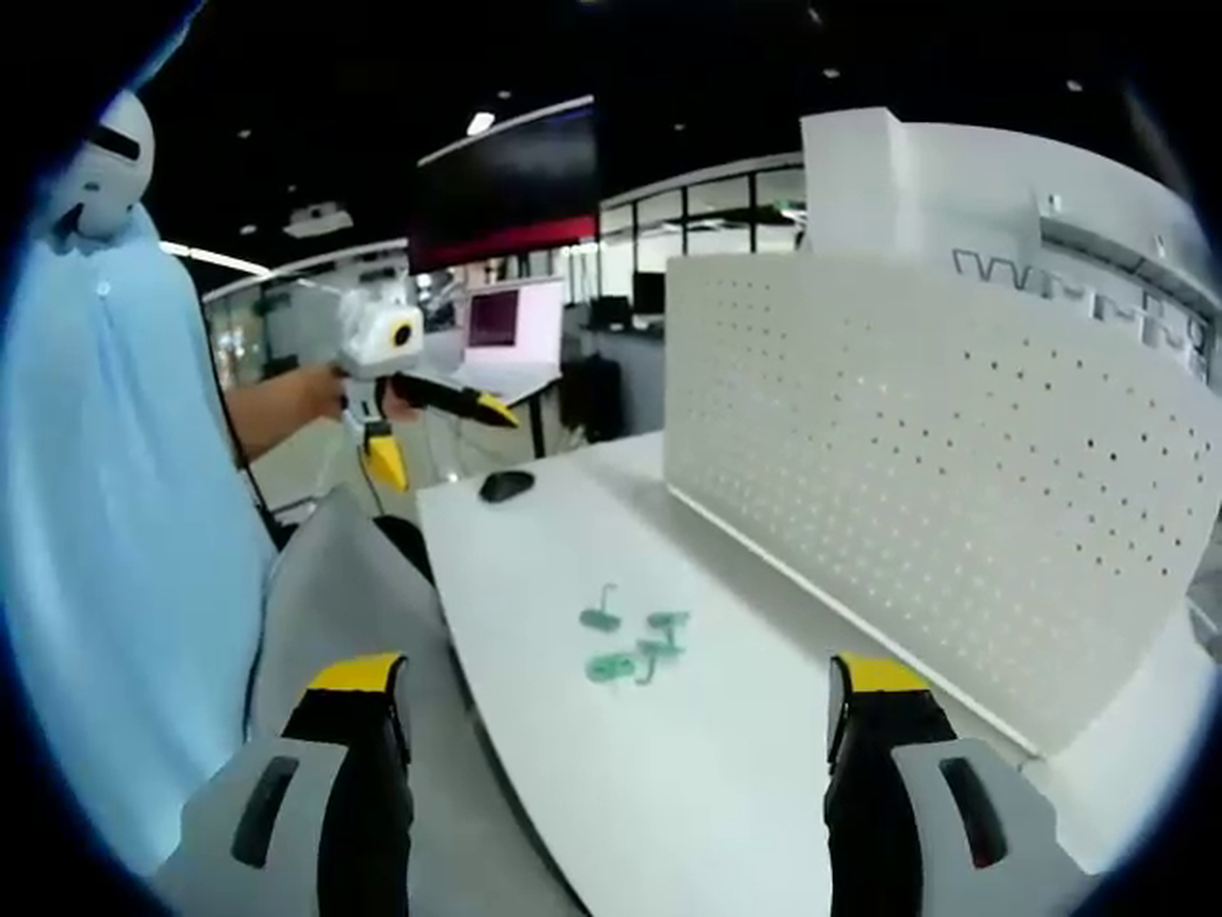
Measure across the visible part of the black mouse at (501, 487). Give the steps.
Physical span ≈ 8.7 cm
Edge pixels: (482, 487), (533, 487)
Span in the image = 533 - 482 = 51 px
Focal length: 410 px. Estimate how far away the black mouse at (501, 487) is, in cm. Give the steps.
Depth = focal length · physical span / span in the image = 410 · 8.7 / 51 = 69.9 cm
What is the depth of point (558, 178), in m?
0.658
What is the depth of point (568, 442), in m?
2.959
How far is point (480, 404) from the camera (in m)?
0.372
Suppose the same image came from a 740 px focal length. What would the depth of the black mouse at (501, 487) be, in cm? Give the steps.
Depth = focal length · physical span / span in the image = 740 · 8.7 / 51 = 126.2 cm
